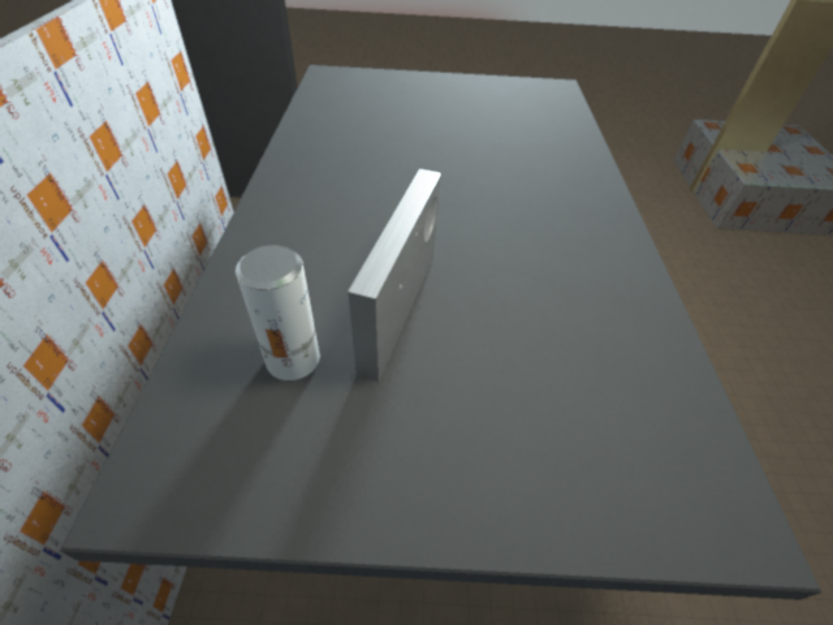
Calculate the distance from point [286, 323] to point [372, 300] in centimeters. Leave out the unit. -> 8
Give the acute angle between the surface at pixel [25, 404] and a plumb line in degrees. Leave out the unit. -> 0
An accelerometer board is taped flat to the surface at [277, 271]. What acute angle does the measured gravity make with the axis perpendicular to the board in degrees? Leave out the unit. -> 1
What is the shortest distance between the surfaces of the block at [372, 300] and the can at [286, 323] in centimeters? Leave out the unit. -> 4
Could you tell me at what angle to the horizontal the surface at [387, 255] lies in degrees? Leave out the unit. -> 0
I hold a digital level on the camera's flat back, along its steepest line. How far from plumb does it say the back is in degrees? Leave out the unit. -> 47
